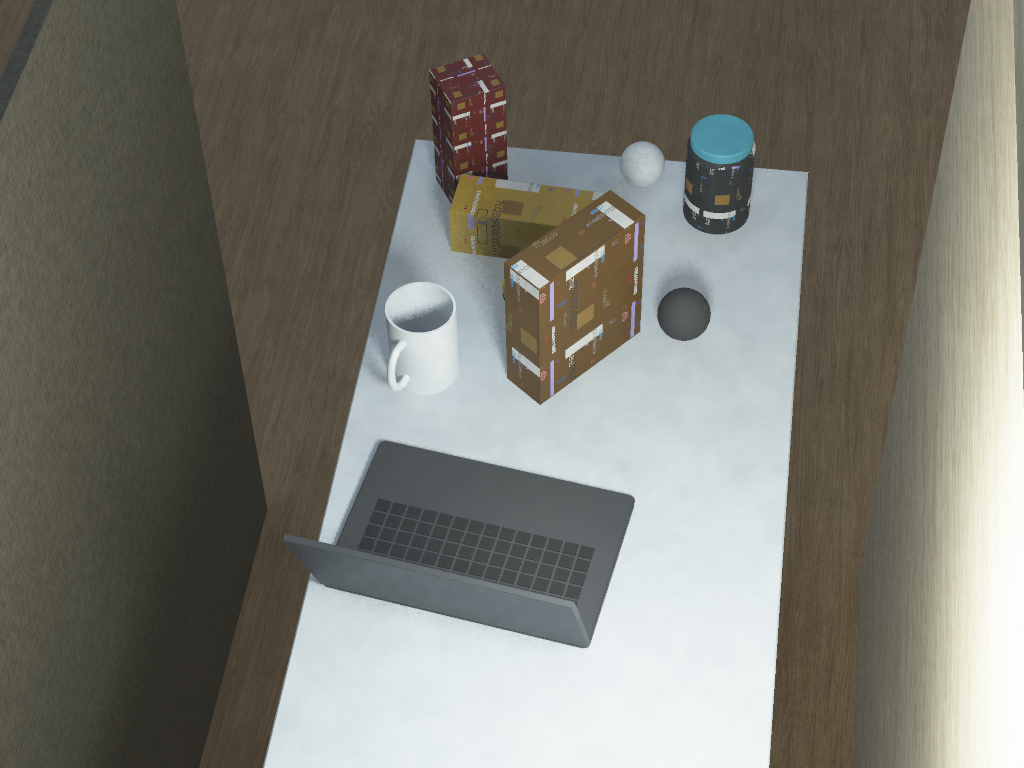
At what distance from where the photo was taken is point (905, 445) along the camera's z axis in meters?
2.859

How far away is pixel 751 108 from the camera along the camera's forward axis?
4219 millimetres

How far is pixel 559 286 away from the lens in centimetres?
240.1

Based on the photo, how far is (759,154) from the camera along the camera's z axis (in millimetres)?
4132

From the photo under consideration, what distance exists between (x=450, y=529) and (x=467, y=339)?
30.4cm

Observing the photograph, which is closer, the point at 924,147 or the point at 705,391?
the point at 705,391

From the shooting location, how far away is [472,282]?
8.752ft

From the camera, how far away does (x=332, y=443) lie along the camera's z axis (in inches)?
144.79

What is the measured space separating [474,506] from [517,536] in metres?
0.067

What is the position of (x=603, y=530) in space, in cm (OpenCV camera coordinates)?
(10.6, 17.0, 239.6)

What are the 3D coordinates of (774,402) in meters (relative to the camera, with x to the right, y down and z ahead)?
(0.321, 0.023, 2.531)

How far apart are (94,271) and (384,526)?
1.549 feet

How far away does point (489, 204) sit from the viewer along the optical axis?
8.707ft

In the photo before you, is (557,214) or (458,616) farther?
(557,214)

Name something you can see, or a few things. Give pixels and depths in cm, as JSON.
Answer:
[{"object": "jar", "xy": [719, 174], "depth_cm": 262.4}]

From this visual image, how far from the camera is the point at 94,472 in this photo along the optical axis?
256.4 centimetres

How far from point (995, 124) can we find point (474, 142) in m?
0.745

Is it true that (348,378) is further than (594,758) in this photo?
Yes
